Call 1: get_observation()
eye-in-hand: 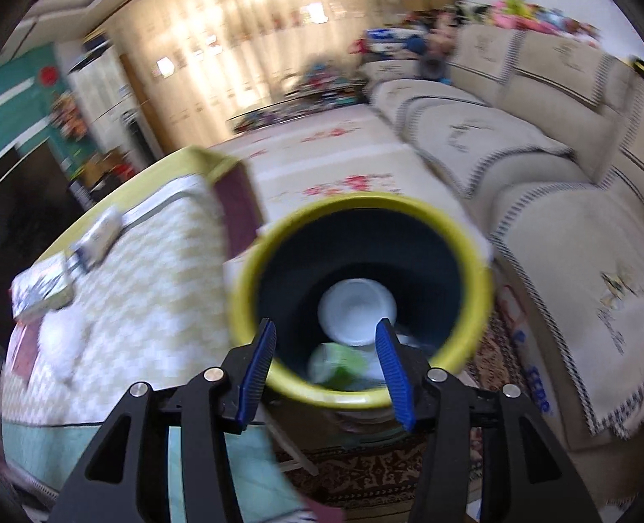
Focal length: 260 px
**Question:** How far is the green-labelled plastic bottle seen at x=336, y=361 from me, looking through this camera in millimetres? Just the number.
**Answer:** 290

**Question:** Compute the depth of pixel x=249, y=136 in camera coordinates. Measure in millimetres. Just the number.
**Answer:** 2101

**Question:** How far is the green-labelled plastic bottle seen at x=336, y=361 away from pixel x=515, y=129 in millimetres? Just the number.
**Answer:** 1068

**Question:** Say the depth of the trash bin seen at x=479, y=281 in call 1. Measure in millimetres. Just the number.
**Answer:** 187

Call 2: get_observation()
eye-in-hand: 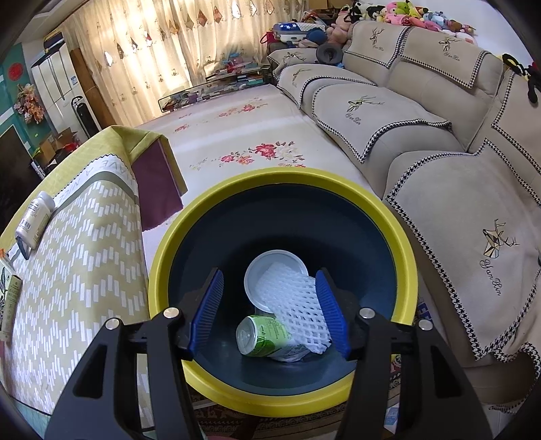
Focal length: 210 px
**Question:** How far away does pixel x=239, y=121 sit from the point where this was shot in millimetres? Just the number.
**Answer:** 1381

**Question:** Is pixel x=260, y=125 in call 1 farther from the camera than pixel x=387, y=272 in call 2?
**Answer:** Yes

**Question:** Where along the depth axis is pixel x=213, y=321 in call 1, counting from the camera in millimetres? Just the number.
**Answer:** 216

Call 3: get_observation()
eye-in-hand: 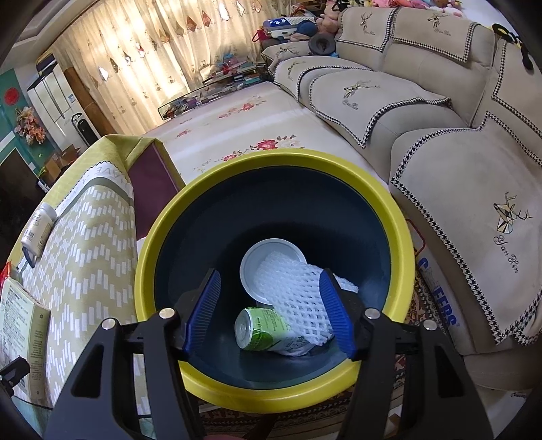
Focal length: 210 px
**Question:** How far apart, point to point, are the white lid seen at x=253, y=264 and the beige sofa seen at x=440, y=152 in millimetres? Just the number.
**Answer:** 590

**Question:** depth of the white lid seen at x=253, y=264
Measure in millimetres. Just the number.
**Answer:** 264

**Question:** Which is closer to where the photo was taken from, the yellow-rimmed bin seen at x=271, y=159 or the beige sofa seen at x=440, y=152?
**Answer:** yellow-rimmed bin

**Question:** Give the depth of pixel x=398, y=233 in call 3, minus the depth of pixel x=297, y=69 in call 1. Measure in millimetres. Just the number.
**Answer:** -2007

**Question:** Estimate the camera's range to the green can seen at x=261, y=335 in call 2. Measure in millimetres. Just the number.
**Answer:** 226

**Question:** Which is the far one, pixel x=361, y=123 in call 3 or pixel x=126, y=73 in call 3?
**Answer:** pixel x=126, y=73 in call 3

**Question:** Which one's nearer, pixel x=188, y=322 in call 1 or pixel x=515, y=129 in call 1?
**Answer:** pixel x=188, y=322 in call 1

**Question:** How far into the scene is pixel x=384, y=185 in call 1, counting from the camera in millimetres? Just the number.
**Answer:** 1102

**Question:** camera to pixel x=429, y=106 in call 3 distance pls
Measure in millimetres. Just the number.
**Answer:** 557

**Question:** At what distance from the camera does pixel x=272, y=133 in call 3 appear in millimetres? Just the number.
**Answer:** 1151

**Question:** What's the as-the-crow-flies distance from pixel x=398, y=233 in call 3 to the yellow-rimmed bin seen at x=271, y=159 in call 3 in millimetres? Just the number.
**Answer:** 146

